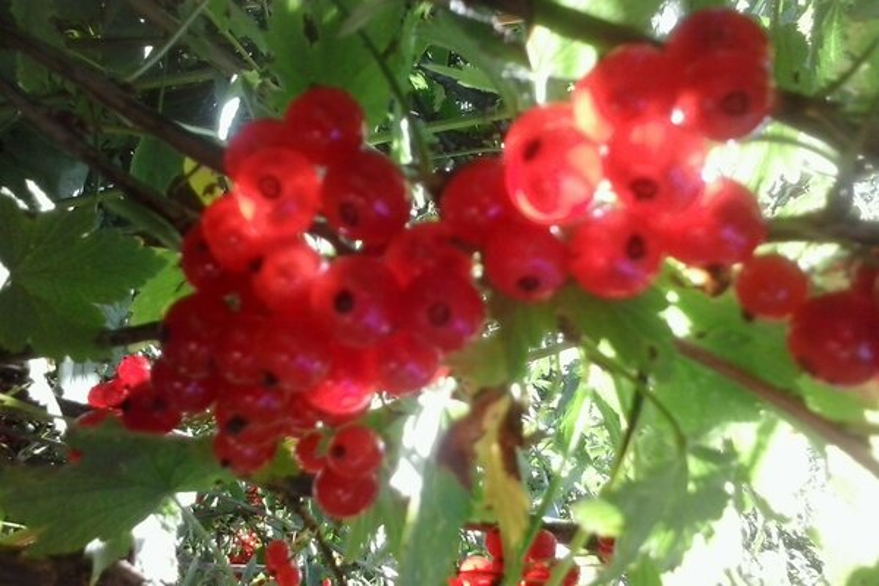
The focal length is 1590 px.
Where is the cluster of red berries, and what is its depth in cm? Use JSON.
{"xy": [636, 164], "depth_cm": 14.6}
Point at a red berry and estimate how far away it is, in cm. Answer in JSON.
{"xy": [550, 166], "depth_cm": 14.4}
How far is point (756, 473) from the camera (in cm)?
20.8
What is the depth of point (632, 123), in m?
0.149
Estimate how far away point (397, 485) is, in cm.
20.6
